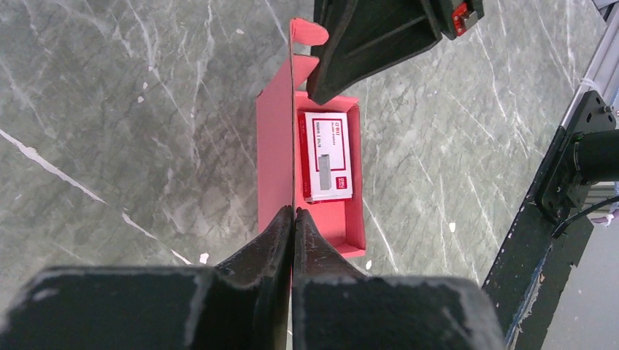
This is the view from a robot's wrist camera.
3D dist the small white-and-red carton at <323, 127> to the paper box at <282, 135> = 9.5 centimetres
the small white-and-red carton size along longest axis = 7.1 centimetres
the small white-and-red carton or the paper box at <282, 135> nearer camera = the paper box
